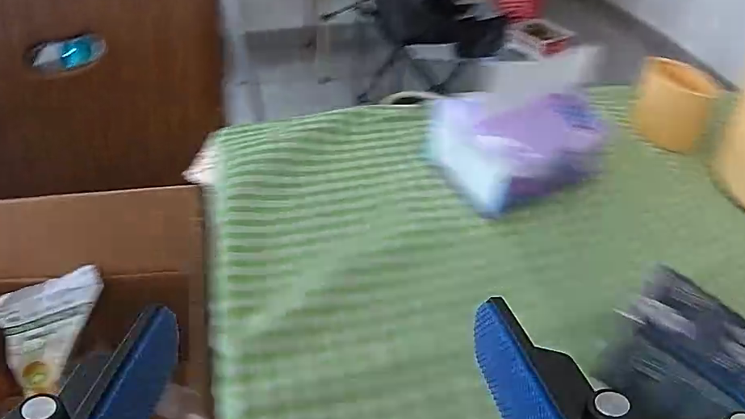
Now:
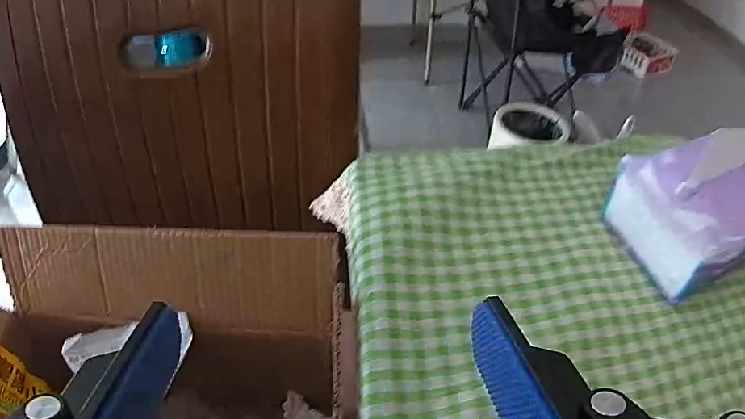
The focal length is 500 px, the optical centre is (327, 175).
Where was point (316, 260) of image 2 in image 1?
[188, 207]
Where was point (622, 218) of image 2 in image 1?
[442, 153]
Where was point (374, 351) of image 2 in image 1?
[227, 263]
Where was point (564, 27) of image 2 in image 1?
[446, 16]
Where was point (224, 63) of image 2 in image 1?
[116, 61]
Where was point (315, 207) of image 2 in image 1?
[188, 171]
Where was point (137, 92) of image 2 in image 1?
[44, 91]
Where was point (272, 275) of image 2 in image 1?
[154, 223]
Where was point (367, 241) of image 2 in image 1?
[225, 186]
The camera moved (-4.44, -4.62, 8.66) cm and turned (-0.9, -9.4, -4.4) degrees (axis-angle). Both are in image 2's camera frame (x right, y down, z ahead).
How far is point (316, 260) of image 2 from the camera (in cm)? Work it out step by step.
In image 1: (188, 207)
Lens distortion: small
With the camera's turn undone = (188, 207) rotated by (0.9, 9.4, 4.4) degrees = (272, 191)
Parallax in y = 191 - 260 = -69 px
Pixels from centre = 191 - 175 = 16 px
Depth = (focal length · move down - pixels from centre · move ahead) / parallax = (500 · (-4.62) - 16 · 8.66) / (-69) = (-2310 - 138.56) / (-69) = -2448.56 / (-69) = 35.5 cm
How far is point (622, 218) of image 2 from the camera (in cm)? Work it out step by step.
In image 1: (442, 153)
Lens distortion: too large to triangulate
Depth ≈ 31.3 cm
